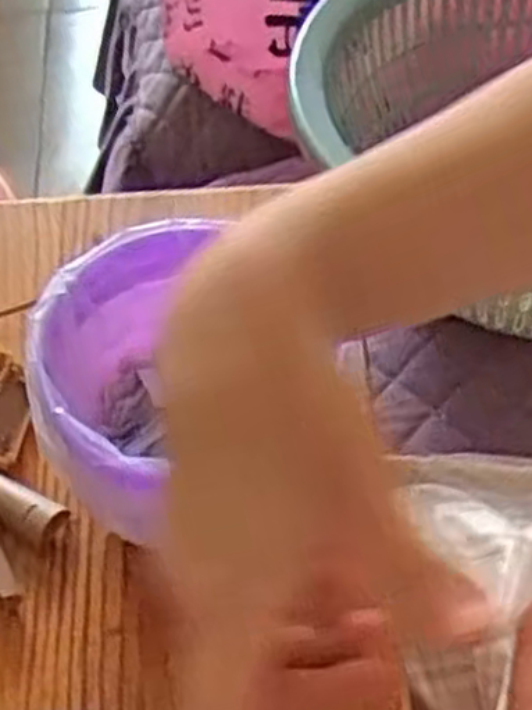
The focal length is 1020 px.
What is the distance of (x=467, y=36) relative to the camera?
0.632 m

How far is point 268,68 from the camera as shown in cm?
69.9

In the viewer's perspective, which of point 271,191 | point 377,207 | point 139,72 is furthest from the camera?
point 139,72

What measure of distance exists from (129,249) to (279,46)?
323mm

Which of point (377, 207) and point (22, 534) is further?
point (22, 534)

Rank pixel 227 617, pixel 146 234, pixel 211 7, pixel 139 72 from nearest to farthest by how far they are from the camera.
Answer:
pixel 227 617, pixel 146 234, pixel 211 7, pixel 139 72

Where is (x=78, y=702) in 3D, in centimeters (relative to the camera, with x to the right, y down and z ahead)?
(-6.9, 12.9, 36.6)

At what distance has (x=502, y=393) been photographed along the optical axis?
0.548 m

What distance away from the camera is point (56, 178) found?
1.288 metres

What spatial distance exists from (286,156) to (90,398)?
14.43 inches

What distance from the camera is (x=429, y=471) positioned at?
18.25 inches

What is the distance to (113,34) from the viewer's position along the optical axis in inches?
35.06

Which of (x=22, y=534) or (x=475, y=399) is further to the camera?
(x=475, y=399)

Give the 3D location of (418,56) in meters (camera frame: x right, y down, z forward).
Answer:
(0.089, -0.174, 0.627)

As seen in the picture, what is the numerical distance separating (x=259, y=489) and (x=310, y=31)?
1.175 feet

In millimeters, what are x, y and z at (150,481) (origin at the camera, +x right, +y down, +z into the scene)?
(-37, 41, 326)

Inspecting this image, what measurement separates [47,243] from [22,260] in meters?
0.015

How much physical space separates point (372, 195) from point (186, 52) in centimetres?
48.8

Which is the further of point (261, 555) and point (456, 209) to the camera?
point (456, 209)

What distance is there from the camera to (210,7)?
686 mm

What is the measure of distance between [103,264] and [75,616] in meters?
0.134

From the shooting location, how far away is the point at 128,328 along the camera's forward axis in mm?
407

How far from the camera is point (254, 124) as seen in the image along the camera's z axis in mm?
728
